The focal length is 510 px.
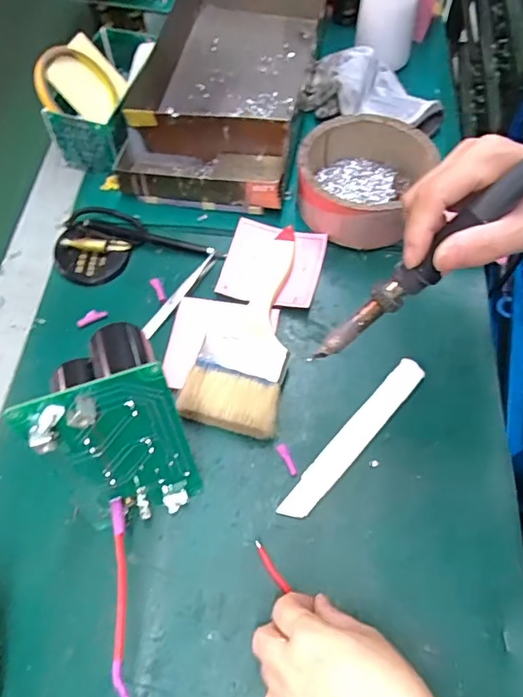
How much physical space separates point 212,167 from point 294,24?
26.5cm

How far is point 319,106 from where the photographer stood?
1.806 feet

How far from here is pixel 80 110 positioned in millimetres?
499

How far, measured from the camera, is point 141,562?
1.171 feet

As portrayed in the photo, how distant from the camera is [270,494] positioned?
14.84 inches

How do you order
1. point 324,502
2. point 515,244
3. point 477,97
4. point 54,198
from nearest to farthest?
1. point 515,244
2. point 324,502
3. point 54,198
4. point 477,97

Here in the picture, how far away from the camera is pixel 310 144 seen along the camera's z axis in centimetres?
46.4

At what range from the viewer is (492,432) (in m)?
0.392

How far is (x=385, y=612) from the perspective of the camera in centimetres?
34.2

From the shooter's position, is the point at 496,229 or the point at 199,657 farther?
the point at 199,657

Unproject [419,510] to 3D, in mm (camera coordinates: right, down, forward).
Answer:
(112, 115, 369)

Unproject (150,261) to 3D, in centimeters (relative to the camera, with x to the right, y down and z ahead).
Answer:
(-10.3, -8.2, 47.5)

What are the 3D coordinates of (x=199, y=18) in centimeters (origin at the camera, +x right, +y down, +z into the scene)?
(-7.6, -40.1, 61.4)

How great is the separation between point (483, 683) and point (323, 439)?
0.179 m

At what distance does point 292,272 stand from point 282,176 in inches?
3.67

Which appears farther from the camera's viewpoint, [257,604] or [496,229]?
[257,604]

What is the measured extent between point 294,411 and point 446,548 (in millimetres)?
142

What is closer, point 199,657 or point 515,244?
point 515,244

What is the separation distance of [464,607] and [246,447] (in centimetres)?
18.0

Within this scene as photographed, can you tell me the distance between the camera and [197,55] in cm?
58.7

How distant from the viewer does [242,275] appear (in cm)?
45.6

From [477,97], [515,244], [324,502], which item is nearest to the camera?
[515,244]

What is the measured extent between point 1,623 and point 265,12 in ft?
2.255
